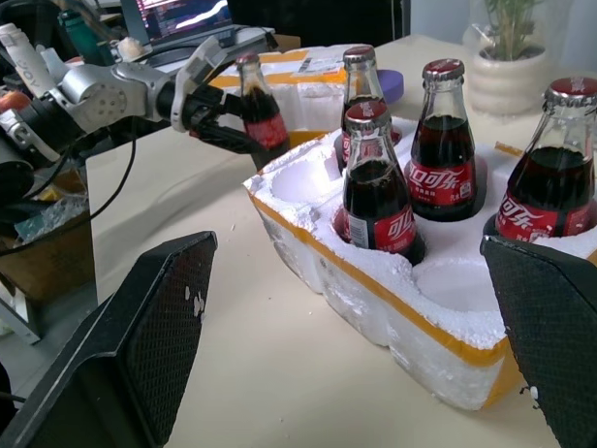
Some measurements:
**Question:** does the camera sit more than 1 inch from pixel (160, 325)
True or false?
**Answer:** true

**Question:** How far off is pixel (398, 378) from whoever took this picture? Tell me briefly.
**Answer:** Judging by eye, pixel (398, 378) is 11.8 inches from the camera.

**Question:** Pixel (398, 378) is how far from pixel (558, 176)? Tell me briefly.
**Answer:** The Euclidean distance from pixel (558, 176) to pixel (398, 378) measures 7.2 inches.

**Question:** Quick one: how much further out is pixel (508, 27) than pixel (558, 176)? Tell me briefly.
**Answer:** Depth-wise, pixel (508, 27) exceeds pixel (558, 176) by 10.9 inches.

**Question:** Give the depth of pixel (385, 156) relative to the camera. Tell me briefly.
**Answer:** The distance between the lens and pixel (385, 156) is 9.9 inches.

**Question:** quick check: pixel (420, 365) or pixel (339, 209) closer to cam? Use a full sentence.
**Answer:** Comparing how far pixel (420, 365) and pixel (339, 209) are from the camera, the nearer is pixel (420, 365).

